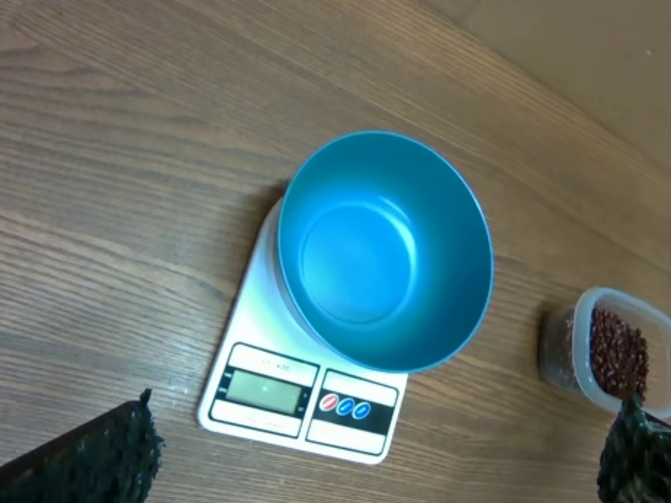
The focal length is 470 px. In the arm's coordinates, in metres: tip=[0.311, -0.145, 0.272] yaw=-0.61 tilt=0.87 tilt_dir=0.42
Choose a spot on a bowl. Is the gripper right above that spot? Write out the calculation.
Bowl: at (385, 253)
Where the gripper would land: (175, 397)
Gap right in the image ≈ 0.141 m
Gap up in the image ≈ 0.114 m
Image right, in the arm's axes = (cos(yaw), sin(yaw)) = (cos(-0.61), sin(-0.61)) = (0.820, -0.573)
Image up, in the arm's axes = (-sin(yaw), cos(yaw)) = (0.573, 0.820)
Move = gap right * image right + gap up * image up = 0.141 * (0.820, -0.573) + 0.114 * (0.573, 0.820) = (0.181, 0.013) m
Goal = tip + move = (0.311, -0.145) + (0.181, 0.013) = (0.492, -0.132) m
Distance to move = sqrt(0.181^2 + 0.013^2) = 0.181 m
Lined up (within 0.02 m)? 0.181 >= 0.02, so no
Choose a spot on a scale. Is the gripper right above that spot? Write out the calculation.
Scale: at (292, 399)
Where the gripper would land: (175, 397)
Gap right in the image ≈ 0.078 m
Gap up in the image ≈ -0.002 m
Image right, in the arm's axes = (cos(yaw), sin(yaw)) = (cos(-0.61), sin(-0.61)) = (0.820, -0.573)
Image up, in the arm's axes = (-sin(yaw), cos(yaw)) = (0.573, 0.820)
Move = gap right * image right + gap up * image up = 0.078 * (0.820, -0.573) + (-0.002) * (0.573, 0.820) = (0.063, -0.046) m
Goal = tip + move = (0.311, -0.145) + (0.063, -0.046) = (0.374, -0.191) m
Distance to move = sqrt(0.063^2 + (-0.046)^2) = 0.078 m
Lined up (within 0.02 m)? 0.078 >= 0.02, so no
